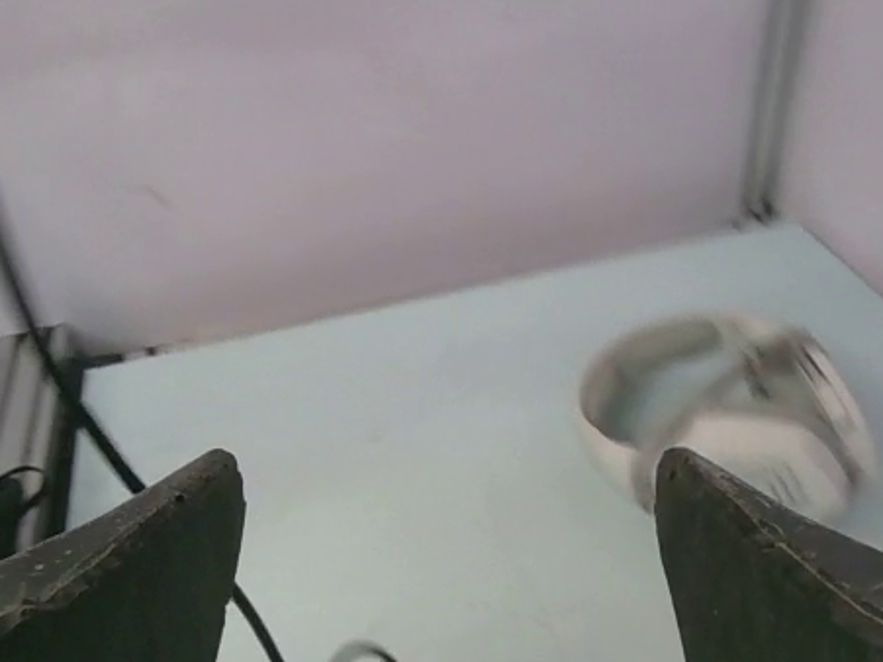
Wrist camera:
the white headphones at x=774, y=420 camera range (inches)	20
lateral move to align with the white headphones at x=774, y=420 (inches; positive means right)	8
